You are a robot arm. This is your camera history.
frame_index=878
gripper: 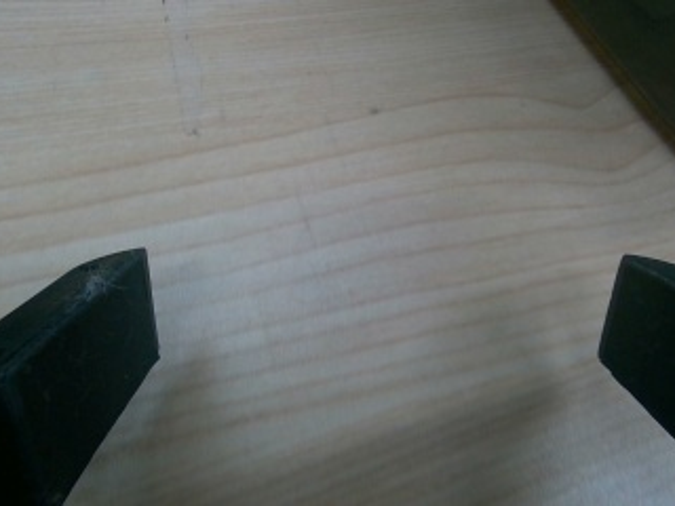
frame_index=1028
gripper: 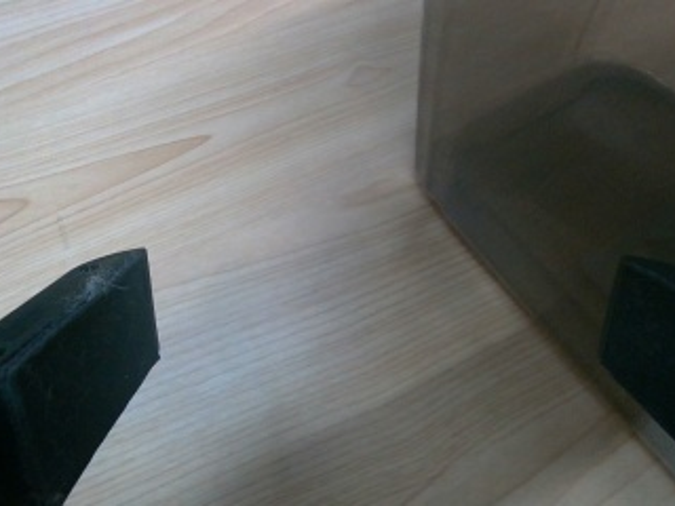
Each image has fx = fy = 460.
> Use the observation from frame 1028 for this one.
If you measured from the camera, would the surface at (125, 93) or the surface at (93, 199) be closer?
The surface at (93, 199).
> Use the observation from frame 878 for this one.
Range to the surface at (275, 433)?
10.1cm.
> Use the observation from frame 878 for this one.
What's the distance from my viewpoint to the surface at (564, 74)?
15.2cm.
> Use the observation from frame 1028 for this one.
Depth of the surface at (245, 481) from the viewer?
12.7cm.
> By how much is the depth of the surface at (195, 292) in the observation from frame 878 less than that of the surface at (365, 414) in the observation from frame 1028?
2.1cm.
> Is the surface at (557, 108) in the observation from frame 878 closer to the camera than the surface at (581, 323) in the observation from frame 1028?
No.
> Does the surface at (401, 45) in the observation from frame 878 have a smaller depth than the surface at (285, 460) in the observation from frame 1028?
No.
